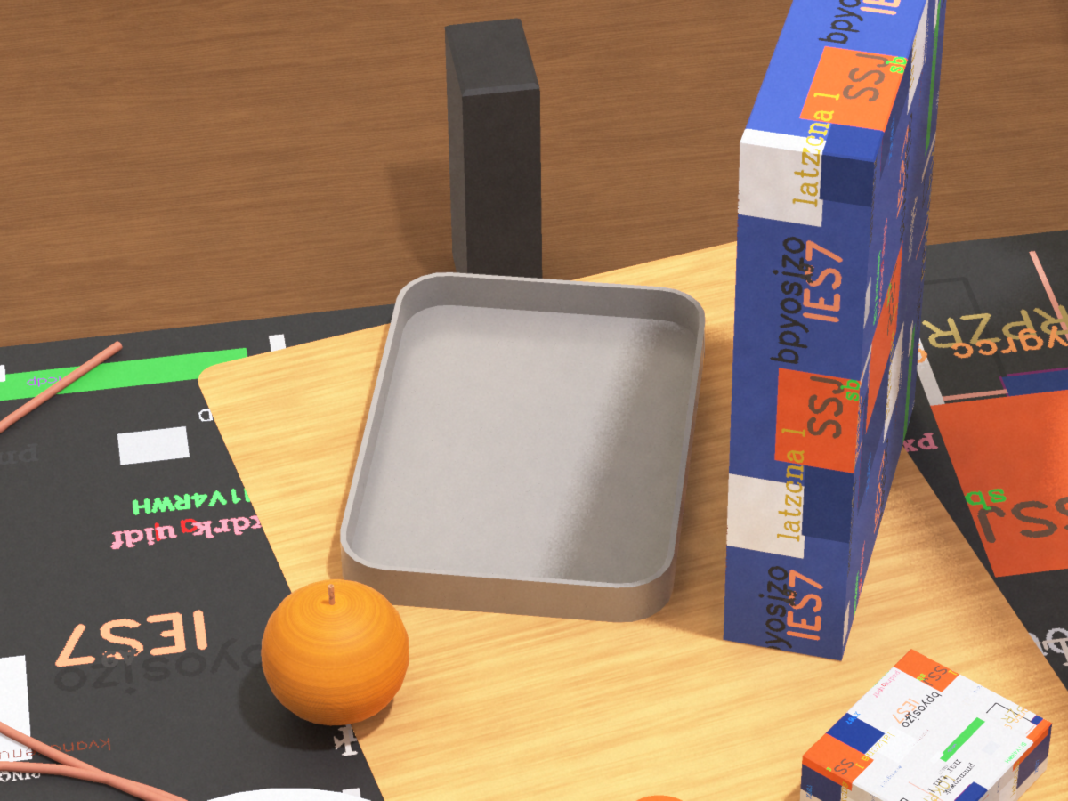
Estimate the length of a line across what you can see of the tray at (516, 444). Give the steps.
Real span ~ 15.4 cm
Opposite edges: (364, 433), (690, 458)
Span in pixels = sqrt((690 - 364)**2 + (458 - 433)**2) = 327 px
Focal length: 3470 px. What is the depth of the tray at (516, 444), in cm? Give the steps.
Distance from the camera = focal length * real span / span in pixels = 3470 * 15.4 / 327 = 163.4 cm
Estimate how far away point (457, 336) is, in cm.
170.9
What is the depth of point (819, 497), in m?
1.48
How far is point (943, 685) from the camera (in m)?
1.49
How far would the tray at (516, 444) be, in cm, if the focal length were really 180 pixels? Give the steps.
Distance from the camera = focal length * real span / span in pixels = 180 * 15.4 / 327 = 8.5 cm
